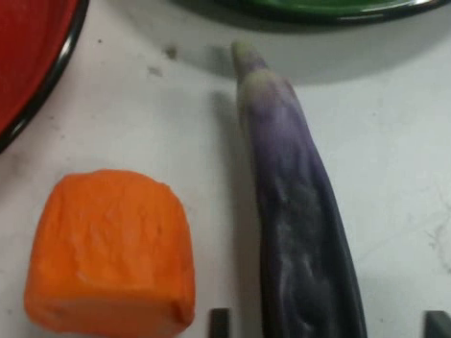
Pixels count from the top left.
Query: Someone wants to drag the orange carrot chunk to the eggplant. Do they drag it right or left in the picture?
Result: Right
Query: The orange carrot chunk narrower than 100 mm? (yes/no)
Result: Yes
